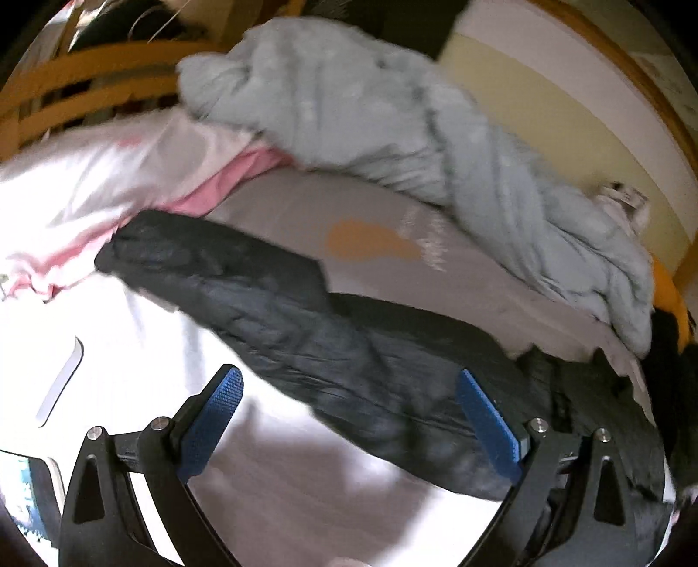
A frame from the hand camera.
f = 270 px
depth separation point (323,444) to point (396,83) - 26.3 cm
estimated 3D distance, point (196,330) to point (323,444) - 12.4 cm
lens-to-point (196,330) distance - 17.9 cm
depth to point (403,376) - 17.7 cm
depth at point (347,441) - 16.4 cm
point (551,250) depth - 40.2 cm
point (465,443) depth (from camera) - 16.1 cm
